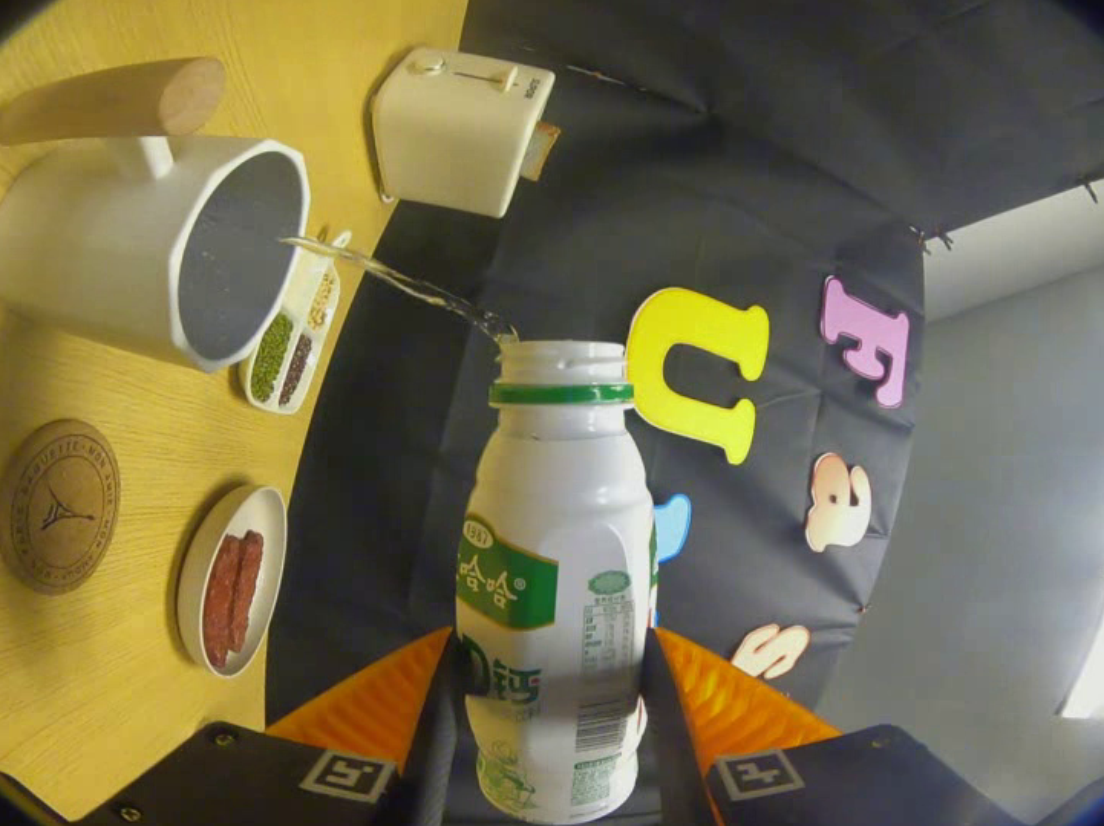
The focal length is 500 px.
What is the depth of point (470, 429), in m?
0.811
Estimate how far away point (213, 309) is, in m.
0.127
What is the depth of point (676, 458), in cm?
93.7
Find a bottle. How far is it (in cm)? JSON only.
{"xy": [558, 536], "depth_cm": 10.8}
